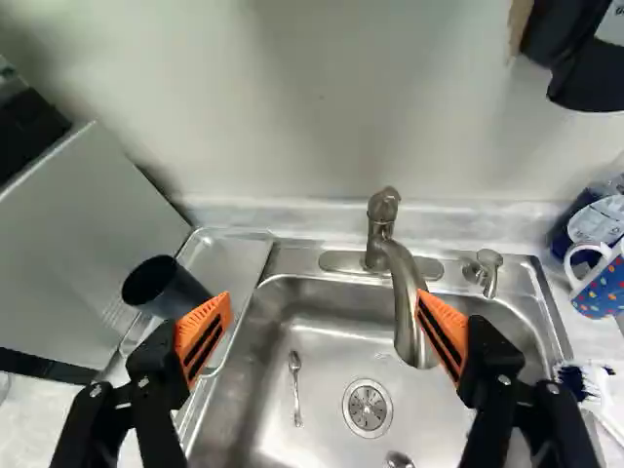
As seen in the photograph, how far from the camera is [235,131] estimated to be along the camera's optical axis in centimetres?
43.4

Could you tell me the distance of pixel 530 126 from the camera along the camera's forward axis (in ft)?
1.100

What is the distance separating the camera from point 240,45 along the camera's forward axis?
0.324 metres

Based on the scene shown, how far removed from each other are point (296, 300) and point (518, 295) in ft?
1.526

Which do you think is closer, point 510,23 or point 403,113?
point 510,23

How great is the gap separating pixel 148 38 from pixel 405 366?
0.796 m

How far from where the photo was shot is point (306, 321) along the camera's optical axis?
63.9cm

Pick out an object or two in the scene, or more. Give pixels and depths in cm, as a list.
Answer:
- sink (328,370): 58.8 cm
- faucet (402,293): 26.0 cm
- dark cup (180,295): 36.8 cm
- tray (230,255): 58.4 cm

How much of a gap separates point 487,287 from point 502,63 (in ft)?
1.036

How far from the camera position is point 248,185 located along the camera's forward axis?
54.4cm

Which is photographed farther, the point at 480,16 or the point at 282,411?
the point at 282,411

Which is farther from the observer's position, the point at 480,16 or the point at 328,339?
the point at 328,339

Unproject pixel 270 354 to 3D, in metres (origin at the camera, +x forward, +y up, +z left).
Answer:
(0.595, -0.285, 0.129)

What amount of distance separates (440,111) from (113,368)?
74.4 centimetres

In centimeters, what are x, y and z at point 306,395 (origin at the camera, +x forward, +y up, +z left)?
(56.4, -37.1, 3.5)

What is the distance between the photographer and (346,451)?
1.624 feet

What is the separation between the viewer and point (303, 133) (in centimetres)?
41.3

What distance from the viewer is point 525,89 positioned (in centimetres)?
30.1
